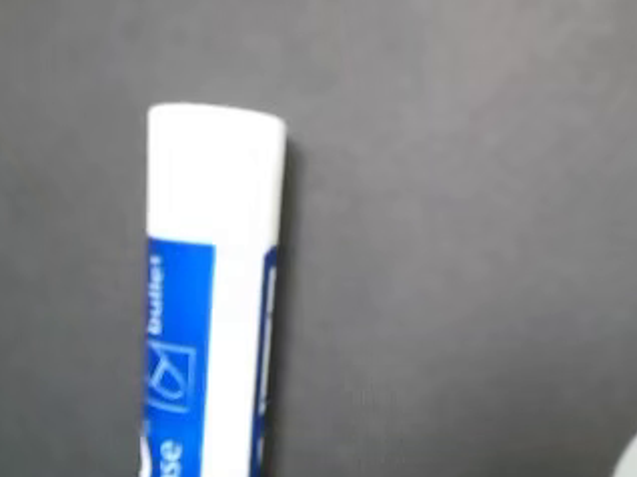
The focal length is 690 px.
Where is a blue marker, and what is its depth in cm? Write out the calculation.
Location: (213, 157)
Edges: (141, 446), (261, 449)
Apparent span = √((261 - 141)² + (449 - 446)²) = 120 px
True span ≈ 1.6 cm
Distance = focal length × true span / apparent span = 690 × 1.6 / 120 = 9.2 cm
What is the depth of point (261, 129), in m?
0.088
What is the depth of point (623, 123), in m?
0.090
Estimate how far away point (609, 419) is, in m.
0.096
